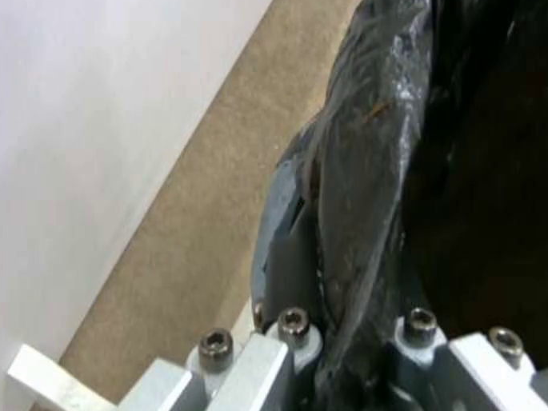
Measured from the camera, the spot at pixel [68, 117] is 34 cm away.
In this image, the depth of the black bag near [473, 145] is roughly 18 cm.
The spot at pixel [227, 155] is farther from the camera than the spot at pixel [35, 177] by 31 cm.
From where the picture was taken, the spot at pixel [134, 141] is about 46 cm away.
